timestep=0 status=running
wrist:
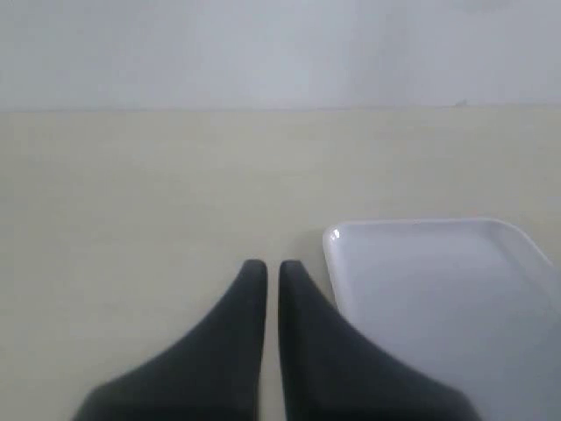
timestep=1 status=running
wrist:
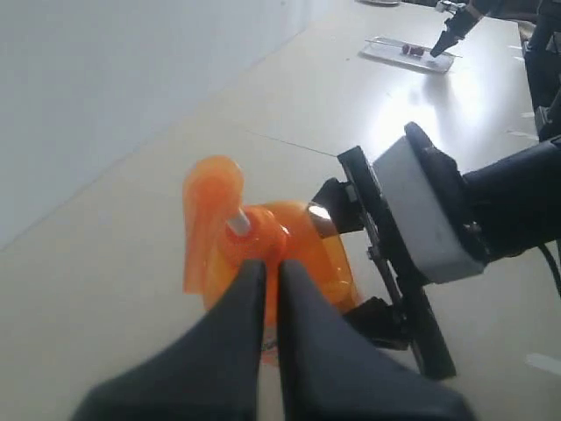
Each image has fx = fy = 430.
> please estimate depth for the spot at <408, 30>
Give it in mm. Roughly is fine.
Estimated at 1341 mm.
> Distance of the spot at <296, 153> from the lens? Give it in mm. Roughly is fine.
759 mm, roughly.
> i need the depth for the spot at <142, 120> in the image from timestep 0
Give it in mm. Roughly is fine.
Looks like 601 mm.
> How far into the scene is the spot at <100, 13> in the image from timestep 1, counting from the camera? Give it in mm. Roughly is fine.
That's 533 mm.
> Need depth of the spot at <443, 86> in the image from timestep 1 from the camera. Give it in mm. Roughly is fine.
Approximately 1033 mm.
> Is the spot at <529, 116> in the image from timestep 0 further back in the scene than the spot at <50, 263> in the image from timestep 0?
Yes
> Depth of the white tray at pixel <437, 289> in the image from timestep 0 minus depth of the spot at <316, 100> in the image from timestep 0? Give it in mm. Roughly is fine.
Something like -284 mm.
